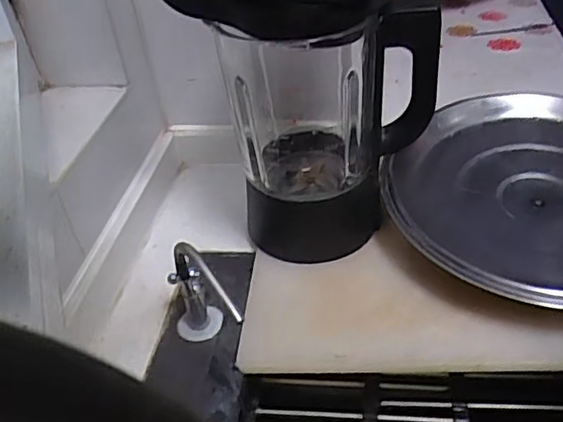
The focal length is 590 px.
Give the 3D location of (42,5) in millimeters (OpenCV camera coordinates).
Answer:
(-254, -220, 648)

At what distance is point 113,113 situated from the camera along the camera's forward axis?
0.690 metres

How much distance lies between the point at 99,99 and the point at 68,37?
73 mm

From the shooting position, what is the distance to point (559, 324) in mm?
511

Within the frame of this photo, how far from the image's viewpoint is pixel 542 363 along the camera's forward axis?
1.600 ft

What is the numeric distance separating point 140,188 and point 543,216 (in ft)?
1.482

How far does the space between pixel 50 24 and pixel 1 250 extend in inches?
15.56

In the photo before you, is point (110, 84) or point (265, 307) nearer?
point (265, 307)

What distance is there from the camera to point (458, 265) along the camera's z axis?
0.520 meters

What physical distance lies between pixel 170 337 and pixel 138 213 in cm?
19.1

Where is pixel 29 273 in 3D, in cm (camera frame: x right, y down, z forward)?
(-14.0, 3.5, 34.2)

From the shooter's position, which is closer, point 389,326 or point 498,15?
point 389,326

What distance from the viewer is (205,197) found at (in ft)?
2.480

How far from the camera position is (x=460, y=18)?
0.990m

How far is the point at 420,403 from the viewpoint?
22.59 inches

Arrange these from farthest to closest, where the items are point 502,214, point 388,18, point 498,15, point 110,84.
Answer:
point 498,15 → point 110,84 → point 502,214 → point 388,18

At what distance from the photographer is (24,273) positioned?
33.9 centimetres

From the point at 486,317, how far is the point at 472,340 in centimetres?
3.2

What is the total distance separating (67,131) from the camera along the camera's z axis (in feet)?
2.137

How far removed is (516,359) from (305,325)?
18.8cm

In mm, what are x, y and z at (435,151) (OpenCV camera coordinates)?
(171, -66, 642)

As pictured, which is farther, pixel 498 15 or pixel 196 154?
pixel 498 15

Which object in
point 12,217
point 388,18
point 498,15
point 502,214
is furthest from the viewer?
point 498,15
